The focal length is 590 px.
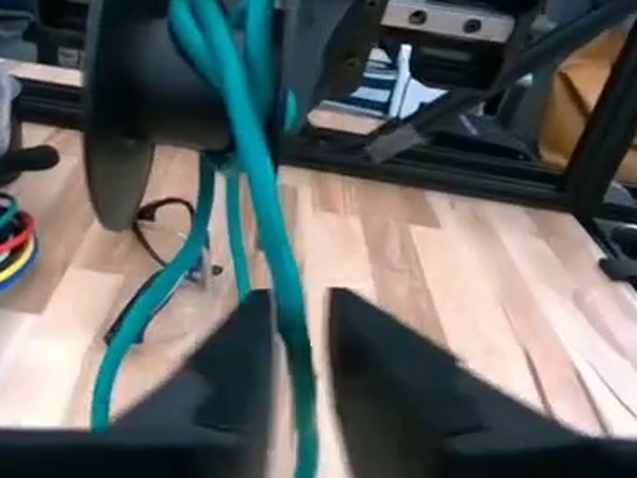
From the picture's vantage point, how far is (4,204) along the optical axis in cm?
38.8

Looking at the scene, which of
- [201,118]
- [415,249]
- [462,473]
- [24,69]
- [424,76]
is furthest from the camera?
[24,69]

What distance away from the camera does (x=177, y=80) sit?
0.134 m

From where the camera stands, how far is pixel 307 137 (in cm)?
61.8

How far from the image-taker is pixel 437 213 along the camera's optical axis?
58.2cm

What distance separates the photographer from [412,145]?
60.3 cm

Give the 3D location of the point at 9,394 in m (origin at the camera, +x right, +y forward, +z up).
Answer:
(-0.162, 0.288, -0.082)

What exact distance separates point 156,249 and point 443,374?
376 millimetres

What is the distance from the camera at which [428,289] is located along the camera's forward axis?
1.528 feet

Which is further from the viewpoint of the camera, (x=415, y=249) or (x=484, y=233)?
(x=484, y=233)

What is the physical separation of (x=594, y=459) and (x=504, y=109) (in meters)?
1.728

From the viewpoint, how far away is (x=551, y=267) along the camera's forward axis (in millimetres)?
538

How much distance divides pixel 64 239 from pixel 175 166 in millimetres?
162

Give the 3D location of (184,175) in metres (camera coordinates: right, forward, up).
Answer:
(-0.126, 0.534, 0.059)

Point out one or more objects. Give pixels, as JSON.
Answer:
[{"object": "teal cord", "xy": [251, 101]}]

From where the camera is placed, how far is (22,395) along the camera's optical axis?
0.289 meters

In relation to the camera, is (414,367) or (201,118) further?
(201,118)

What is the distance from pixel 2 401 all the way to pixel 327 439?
171 mm
